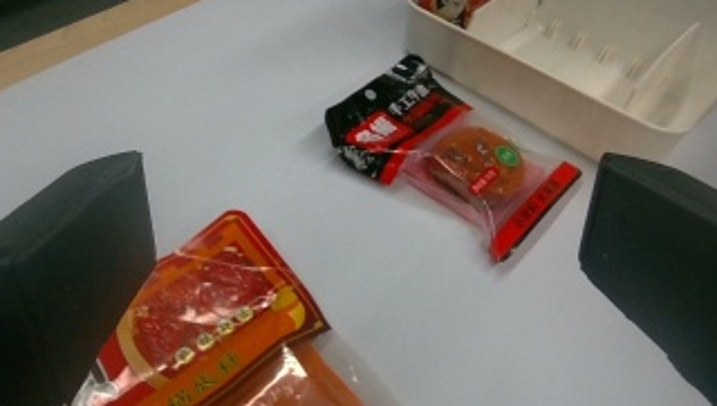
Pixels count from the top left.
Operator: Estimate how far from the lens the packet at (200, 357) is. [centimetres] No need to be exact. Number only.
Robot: 23
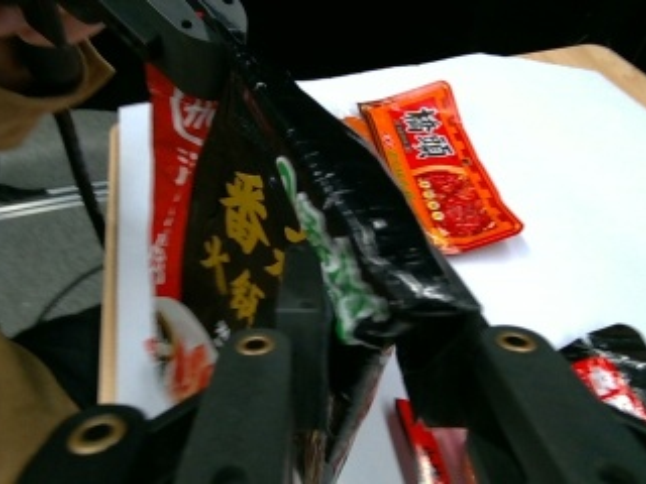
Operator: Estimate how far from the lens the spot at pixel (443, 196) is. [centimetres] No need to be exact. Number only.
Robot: 34
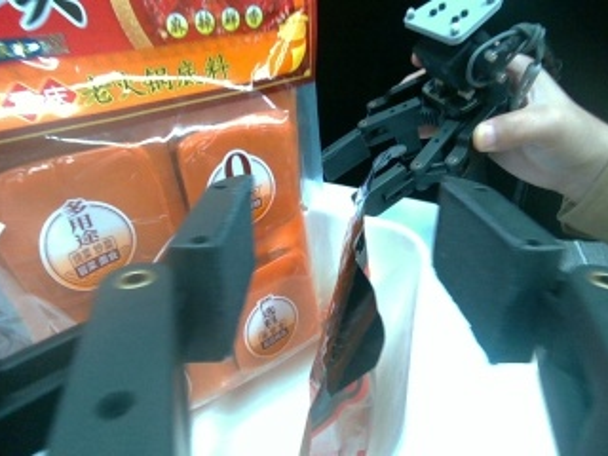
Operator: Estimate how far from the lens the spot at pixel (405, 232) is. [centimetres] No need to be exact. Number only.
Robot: 24
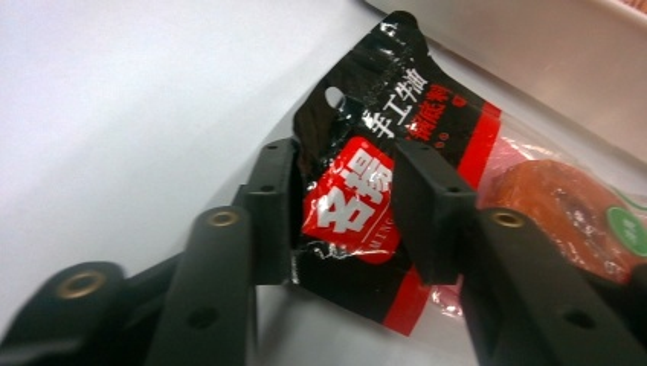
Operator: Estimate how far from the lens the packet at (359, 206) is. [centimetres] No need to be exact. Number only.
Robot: 10
